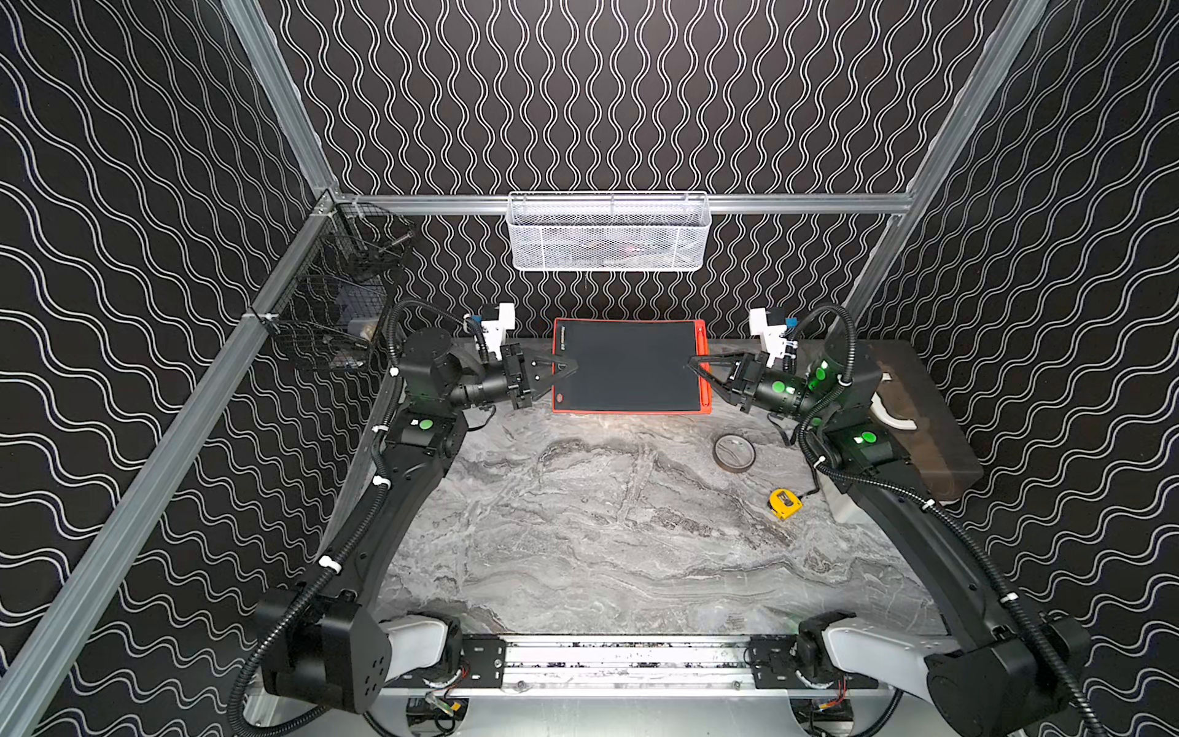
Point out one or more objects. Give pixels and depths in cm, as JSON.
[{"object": "yellow tape measure", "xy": [785, 505], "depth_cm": 91.4}]
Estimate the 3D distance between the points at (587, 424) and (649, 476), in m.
0.188
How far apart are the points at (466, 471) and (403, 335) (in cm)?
48.2
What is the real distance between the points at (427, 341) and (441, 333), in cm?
2.0
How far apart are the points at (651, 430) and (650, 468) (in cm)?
9.9
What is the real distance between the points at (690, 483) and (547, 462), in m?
0.309
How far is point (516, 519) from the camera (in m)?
0.918
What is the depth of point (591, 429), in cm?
105.7
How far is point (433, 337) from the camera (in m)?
0.551
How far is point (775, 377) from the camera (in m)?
0.605
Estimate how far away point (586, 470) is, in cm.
98.7
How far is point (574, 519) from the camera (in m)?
0.920
